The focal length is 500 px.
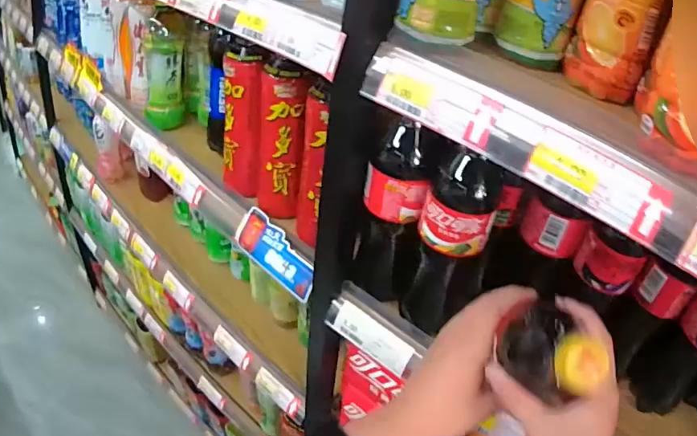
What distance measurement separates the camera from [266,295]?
0.863m

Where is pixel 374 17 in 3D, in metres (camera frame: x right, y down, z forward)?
(0.017, -0.150, 0.351)

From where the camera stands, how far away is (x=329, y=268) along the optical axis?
51.1 centimetres

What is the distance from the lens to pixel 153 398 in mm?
1536

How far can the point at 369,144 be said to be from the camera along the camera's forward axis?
423 mm

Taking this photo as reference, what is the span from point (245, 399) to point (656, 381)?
0.849 metres

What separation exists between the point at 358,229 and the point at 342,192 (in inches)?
1.91

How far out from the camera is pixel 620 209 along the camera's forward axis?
0.885 feet

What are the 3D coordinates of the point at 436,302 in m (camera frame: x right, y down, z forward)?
(0.084, 0.082, 0.470)

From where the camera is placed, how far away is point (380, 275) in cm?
50.2

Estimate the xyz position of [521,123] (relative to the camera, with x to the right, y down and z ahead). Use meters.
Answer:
(0.114, -0.064, 0.310)

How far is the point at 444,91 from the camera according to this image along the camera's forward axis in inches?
13.31

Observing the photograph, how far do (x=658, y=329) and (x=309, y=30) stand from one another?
1.394ft

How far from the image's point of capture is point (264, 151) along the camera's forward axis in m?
0.576

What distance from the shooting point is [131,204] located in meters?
1.124
